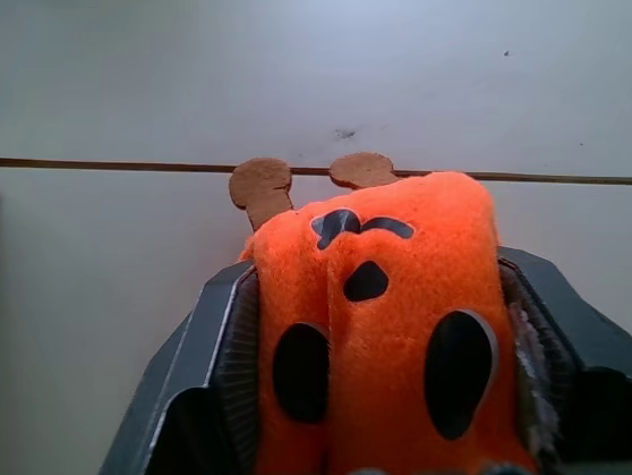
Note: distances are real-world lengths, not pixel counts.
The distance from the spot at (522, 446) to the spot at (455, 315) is 24 mm.
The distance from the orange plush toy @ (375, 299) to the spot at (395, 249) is 10 mm.
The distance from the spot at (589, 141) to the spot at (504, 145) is 27 mm.
